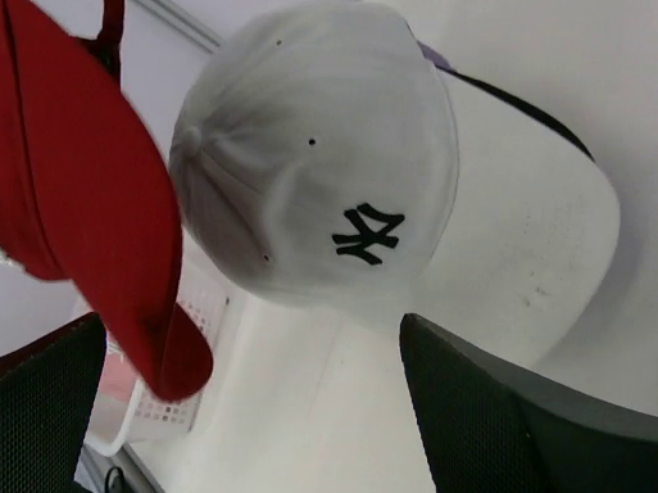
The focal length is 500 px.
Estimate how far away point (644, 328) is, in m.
0.29
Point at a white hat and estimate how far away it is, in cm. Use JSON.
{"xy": [353, 176], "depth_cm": 24.6}
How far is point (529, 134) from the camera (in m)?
0.26
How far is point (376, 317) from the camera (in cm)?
30.2
